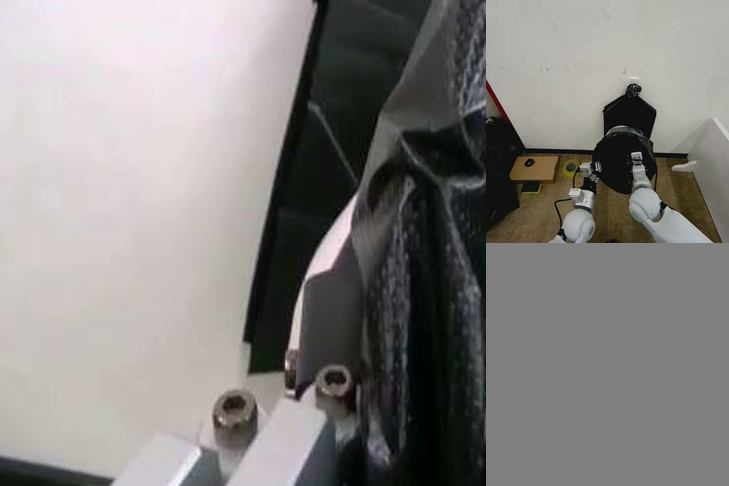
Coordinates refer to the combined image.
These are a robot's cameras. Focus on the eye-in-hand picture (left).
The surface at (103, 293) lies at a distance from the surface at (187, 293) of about 6.8cm.
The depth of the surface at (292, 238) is 38.5cm.
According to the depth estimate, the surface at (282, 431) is 8.2cm from the camera.
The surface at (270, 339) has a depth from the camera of 41.2cm.
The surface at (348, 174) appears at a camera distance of 37.1cm.
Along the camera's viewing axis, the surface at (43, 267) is 43.4cm out.
